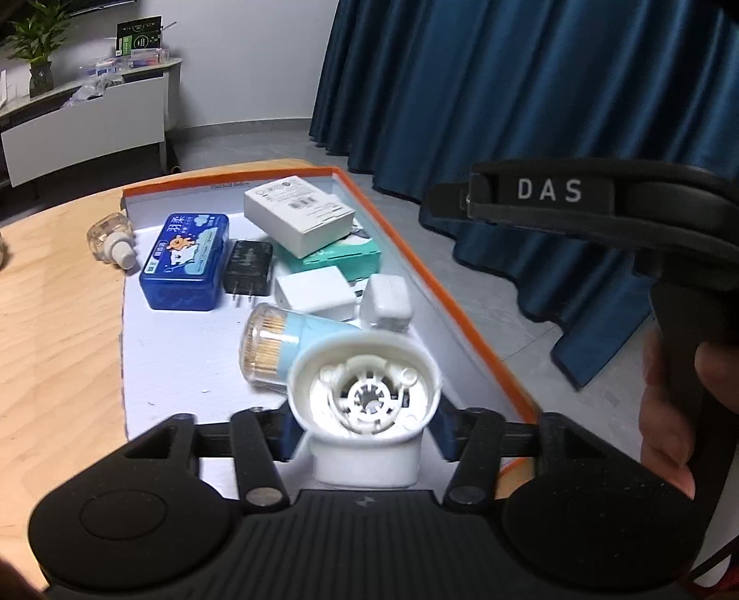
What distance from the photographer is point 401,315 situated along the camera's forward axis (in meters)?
0.221

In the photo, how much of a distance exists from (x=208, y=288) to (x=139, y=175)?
1.190 meters

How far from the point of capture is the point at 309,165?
17.19 inches

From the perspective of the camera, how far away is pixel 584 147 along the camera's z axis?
0.631 meters

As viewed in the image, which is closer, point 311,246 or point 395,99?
point 311,246

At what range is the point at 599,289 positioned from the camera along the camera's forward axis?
733 millimetres

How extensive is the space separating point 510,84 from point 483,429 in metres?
0.952

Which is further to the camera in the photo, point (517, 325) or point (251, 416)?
point (517, 325)

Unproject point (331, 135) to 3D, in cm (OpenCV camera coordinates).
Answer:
(-15.4, -77.3, 132.0)

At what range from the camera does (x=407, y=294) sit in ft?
0.753

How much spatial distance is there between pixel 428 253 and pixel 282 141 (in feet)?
3.007

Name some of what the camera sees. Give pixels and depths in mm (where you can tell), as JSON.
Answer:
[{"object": "blue tin", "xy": [187, 261], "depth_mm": 216}, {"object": "toothpick jar", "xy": [273, 346], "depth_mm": 176}, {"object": "teal box", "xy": [342, 259], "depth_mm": 258}, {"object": "black plug", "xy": [247, 270], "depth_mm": 238}, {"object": "clear bottle", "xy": [111, 243]}, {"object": "white box", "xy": [300, 215], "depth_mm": 238}]

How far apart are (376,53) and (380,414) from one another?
1.338 meters

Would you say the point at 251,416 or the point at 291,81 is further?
the point at 291,81

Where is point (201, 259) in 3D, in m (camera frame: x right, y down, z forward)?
(-0.117, -0.040, 0.220)

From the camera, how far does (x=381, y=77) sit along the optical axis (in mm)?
1012

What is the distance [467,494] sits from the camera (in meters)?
0.060

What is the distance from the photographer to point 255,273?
0.238 m
